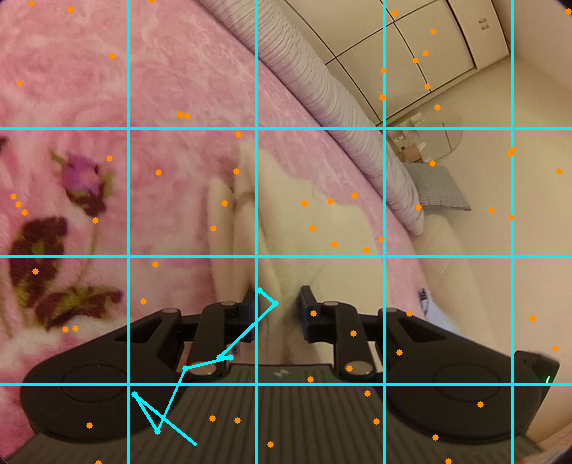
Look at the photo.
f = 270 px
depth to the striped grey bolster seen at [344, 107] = 886 mm
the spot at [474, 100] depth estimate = 1717 mm
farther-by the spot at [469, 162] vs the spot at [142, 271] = 1427 mm
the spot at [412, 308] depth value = 722 mm
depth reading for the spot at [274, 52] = 663 mm
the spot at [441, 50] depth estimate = 1684 mm
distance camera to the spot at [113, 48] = 198 mm
